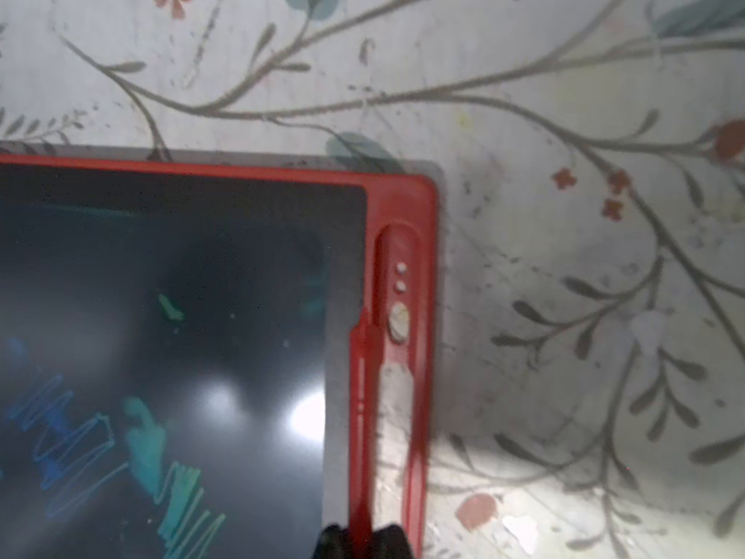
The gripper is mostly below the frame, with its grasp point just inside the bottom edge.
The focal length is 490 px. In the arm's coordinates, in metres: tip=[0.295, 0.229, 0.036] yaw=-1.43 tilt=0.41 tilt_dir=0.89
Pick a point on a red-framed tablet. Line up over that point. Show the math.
Red-framed tablet: pixel (101, 345)
Where the gripper would land: (402, 482)
Error right in the picture ≈ -0.083 m
Error up in the picture ≈ 0.025 m
Picture right, in the arm's axes = (cos(yaw), sin(yaw)) = (cos(-1.43), sin(-1.43)) = (0.140, -0.990)
Picture up, in the arm's axes = (-sin(yaw), cos(yaw)) = (0.990, 0.140)
Move = error right · picture right + error up · picture up = -0.083 · (0.140, -0.990) + 0.025 · (0.990, 0.140) = (0.013, 0.086) m
Target = tip + move = (0.295, 0.229) + (0.013, 0.086) = (0.308, 0.315) m
Distance to move = √(0.013² + 0.086²) = 0.087 m
Lined up before the move (within 0.02 m)? 0.087 ≥ 0.02, so no
